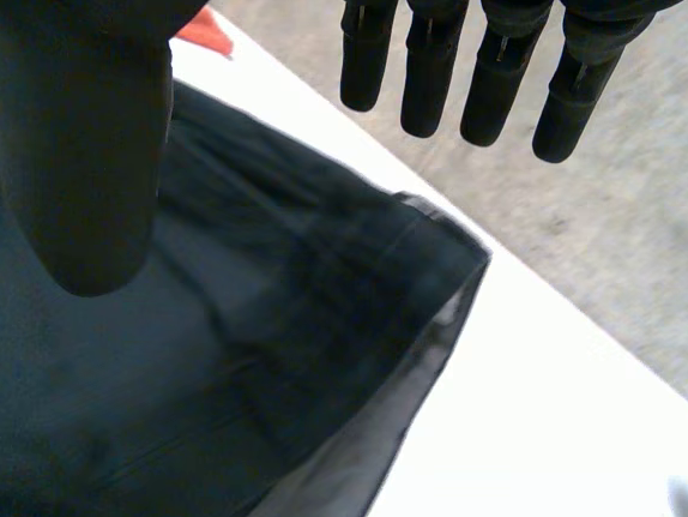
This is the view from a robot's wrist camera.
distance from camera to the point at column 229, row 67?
From the lens, the point at column 229, row 67 is about 67.2 cm away.
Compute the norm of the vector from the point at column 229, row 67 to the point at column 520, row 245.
The point at column 229, row 67 and the point at column 520, row 245 sit about 49.0 cm from each other.
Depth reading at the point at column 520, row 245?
The camera sees the point at column 520, row 245 at a depth of 68.3 cm.
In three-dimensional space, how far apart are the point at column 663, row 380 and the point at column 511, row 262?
The estimated distance from the point at column 511, row 262 to the point at column 663, row 380 is 25.2 cm.
